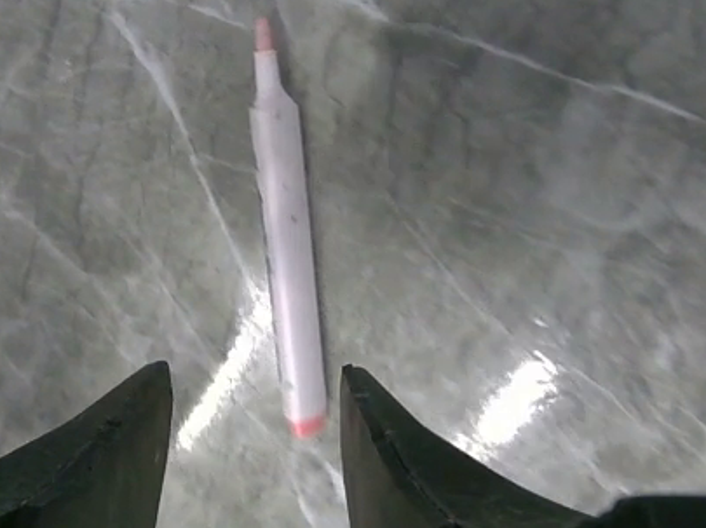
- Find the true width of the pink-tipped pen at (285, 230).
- My estimate is 1.3 cm.
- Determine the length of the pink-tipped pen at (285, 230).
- My estimate is 11.1 cm.
